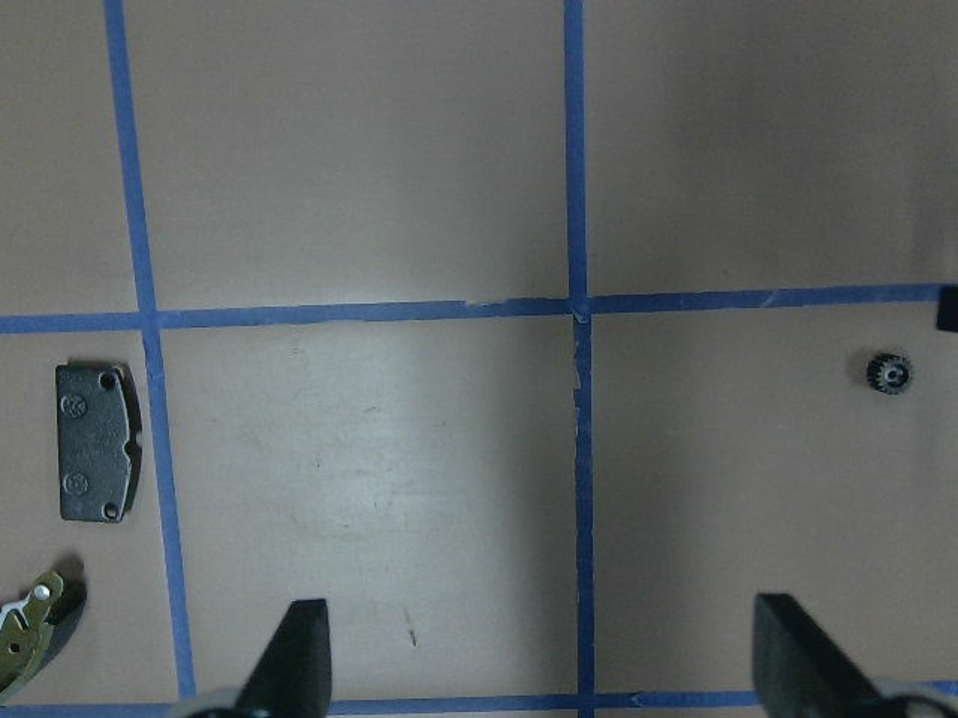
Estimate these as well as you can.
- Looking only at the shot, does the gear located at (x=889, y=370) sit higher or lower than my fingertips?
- Higher
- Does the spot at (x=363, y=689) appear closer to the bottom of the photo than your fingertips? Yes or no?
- Yes
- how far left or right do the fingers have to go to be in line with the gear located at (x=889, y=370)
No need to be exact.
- 21 cm to the right
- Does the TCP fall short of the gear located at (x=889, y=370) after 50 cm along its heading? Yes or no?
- No
